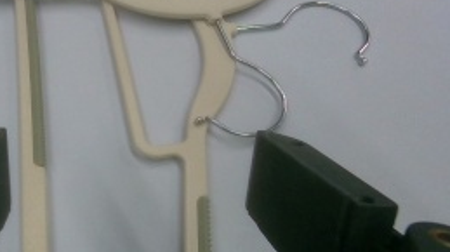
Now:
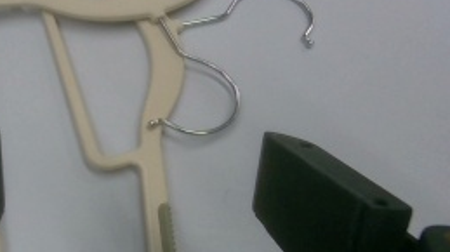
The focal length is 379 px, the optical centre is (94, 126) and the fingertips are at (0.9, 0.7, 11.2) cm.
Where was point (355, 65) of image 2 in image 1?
[407, 87]
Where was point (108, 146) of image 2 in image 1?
[155, 136]
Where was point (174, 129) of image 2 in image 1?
[219, 127]
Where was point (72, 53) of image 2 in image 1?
[127, 43]
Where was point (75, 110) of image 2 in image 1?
[127, 98]
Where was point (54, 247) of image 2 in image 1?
[96, 225]
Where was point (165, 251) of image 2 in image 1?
[200, 241]
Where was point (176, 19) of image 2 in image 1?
[232, 23]
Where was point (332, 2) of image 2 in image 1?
[392, 22]
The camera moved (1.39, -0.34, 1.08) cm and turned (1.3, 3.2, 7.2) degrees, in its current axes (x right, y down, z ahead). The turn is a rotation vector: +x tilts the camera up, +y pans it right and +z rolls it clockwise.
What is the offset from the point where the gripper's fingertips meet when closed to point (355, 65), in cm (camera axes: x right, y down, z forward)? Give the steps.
Same point in image 1: (407, 87)
Lens distortion: small
Corrected for the turn = (407, 87) rotated by (-1.3, -3.2, -7.2) degrees = (366, 61)
Shift in x = 366 − 355 = 11 px
Pixels from centre = 366 − 94 = 272 px
Depth = (focal length × move right − pixels from centre × move ahead) / shift = (379 × 1.39 − 272 × 1.08) / 11 = (526.81 − 293.76) / 11 = 233.05 / 11 = 21.2 cm
Right of the camera = (x − centre x) × depth / focal length = (355 − 94) × 21.2 / 379 = 14.6 cm
Down from the camera = (y − centre y) × depth / focal length = (65 − 126) × 21.2 / 379 = -3.4 cm
Offset = (right, down, depth) − fingertips = (14.6, -3.4, 21.2) − (0.9, 0.7, 11.2) = (13.7, -4.1, 10.0) cm
Between the fingers? no
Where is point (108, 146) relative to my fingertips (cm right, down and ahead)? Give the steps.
Same point in image 1: (155, 136)
Lens distortion: small
Corrected for the turn = (155, 136) rotated by (-1.3, -3.2, -7.2) degrees = (135, 138)
Shift in x = 135 − 108 = 27 px
Pixels from centre = 135 − 94 = 41 px
Depth = (focal length × move right − pixels from centre × move ahead) / shift = (379 × 1.39 − 41 × 1.08) / 27 = (526.81 − 44.28) / 27 = 482.53 / 27 = 17.9 cm
Right of the camera = (x − centre x) × depth / focal length = (108 − 94) × 17.9 / 379 = 0.7 cm
Down from the camera = (y − centre y) × depth / focal length = (146 − 126) × 17.9 / 379 = 0.9 cm
Offset = (right, down, depth) − fingertips = (0.7, 0.9, 17.9) − (0.9, 0.7, 11.2) = (-0.2, 0.2, 6.7) cm
Between the fingers? no
